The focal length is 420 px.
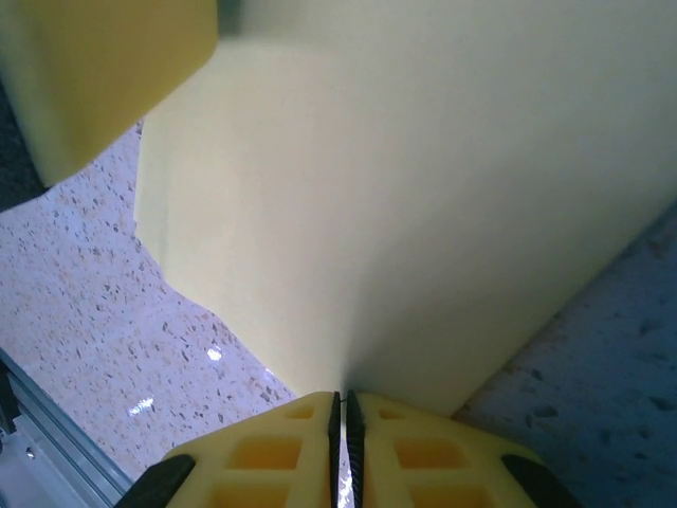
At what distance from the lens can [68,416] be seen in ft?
0.800

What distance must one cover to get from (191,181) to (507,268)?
7.7 cm

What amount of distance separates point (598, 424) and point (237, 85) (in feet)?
0.291

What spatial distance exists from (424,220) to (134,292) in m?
0.112

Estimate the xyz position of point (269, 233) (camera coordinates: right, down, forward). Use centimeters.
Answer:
(-1.6, -0.6, 9.3)

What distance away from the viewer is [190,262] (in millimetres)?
115

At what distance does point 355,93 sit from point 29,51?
1.76 inches

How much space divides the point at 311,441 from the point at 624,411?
0.047m

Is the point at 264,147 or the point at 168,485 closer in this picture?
the point at 168,485

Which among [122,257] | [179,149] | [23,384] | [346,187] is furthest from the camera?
[23,384]

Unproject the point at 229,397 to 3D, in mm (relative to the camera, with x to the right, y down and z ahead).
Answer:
(-34, 42, 125)

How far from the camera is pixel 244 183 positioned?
0.093m

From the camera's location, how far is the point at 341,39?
6.8cm

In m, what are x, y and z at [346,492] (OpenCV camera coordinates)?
(0.002, 0.060, 0.106)

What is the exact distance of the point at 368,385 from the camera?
0.291 feet

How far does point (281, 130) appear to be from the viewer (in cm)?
8.1

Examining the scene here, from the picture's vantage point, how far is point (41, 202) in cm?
16.5

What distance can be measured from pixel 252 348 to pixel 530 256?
0.075 meters

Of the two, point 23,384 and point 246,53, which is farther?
point 23,384

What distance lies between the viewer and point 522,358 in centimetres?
6.7

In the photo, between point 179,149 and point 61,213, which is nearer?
point 179,149

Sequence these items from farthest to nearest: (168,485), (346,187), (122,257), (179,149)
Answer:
(122,257) > (179,149) > (346,187) > (168,485)

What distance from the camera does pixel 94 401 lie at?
0.670 ft
